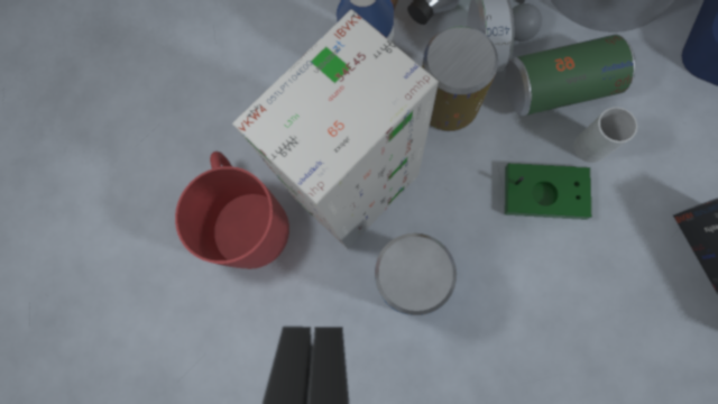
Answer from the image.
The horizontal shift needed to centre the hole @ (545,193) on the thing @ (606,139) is 8.5 cm.
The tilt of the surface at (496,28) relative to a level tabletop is 25 deg.
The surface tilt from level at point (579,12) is 89 deg.
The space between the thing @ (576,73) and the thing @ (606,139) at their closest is 2.6 cm.
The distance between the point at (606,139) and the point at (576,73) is 7.9 cm.
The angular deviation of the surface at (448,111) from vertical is 0 deg.
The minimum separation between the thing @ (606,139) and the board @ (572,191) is 1.1 cm.
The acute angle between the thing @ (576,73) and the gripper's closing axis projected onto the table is 13 deg.
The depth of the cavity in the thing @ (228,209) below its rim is 9.5 cm.
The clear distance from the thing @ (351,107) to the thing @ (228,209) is 1.5 cm.
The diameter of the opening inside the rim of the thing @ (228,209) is 9.1 cm.
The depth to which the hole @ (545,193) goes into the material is 1.2 cm.
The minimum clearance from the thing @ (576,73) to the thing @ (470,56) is 3.3 cm.
